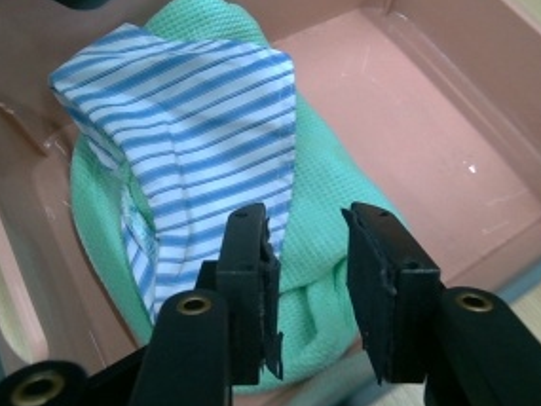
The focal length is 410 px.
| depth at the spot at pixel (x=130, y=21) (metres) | 0.197 |
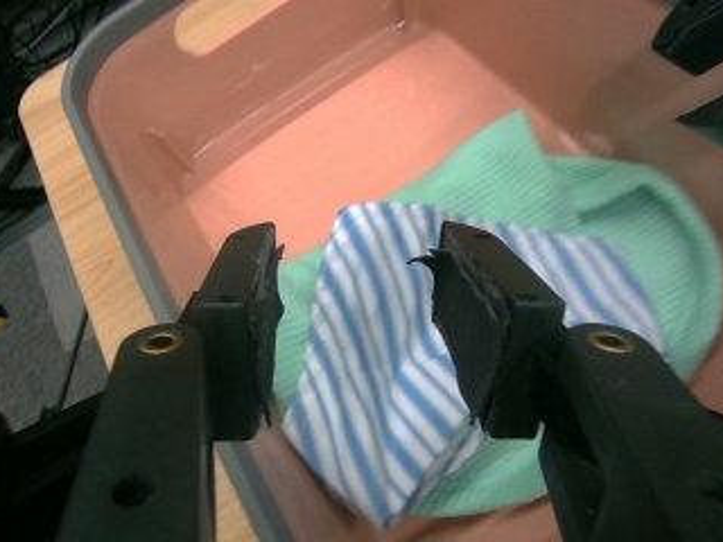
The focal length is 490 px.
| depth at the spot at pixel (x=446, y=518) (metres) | 0.186 |
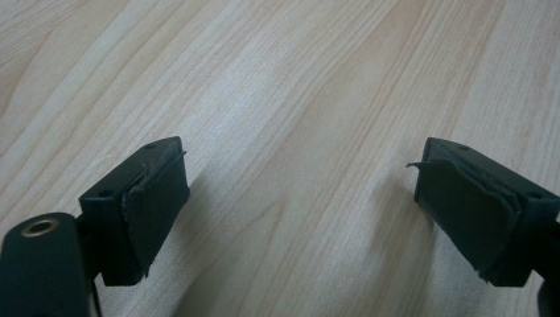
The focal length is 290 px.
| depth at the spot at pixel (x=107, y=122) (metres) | 0.113 |
